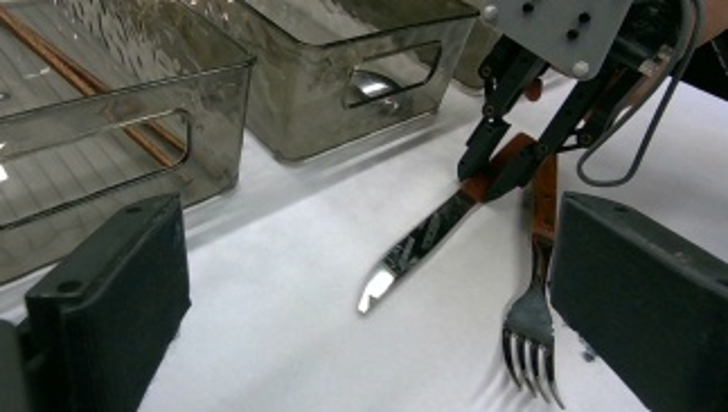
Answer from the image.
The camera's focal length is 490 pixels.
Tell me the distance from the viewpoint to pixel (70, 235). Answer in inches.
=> ~7.6 inches
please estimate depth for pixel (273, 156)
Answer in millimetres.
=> ~285 millimetres
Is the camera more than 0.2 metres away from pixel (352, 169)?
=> Yes
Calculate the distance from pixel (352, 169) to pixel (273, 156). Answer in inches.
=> ~1.9 inches
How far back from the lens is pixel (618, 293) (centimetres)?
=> ~8.3 centimetres
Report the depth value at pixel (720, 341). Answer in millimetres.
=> ~67 millimetres
